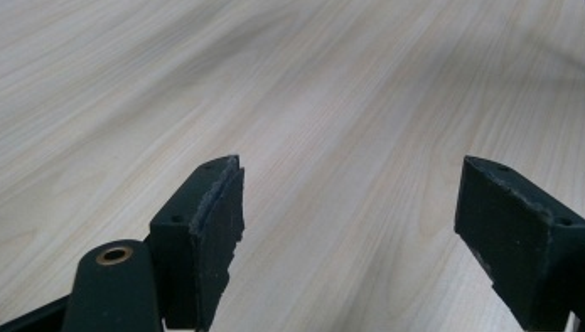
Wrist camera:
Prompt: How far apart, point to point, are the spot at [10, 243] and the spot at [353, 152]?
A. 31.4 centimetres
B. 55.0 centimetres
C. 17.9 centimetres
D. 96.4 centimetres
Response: C

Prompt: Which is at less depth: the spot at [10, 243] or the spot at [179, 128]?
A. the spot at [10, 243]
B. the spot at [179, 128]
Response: A

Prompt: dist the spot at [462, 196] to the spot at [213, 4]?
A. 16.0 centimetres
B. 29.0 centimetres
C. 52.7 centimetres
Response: B

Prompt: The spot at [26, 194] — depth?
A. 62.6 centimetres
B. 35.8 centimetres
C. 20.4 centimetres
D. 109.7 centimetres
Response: C

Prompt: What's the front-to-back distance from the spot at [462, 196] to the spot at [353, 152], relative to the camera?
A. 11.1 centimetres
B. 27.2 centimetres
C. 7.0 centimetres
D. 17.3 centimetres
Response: A

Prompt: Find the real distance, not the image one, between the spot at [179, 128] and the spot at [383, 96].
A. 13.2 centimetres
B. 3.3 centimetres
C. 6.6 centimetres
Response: A

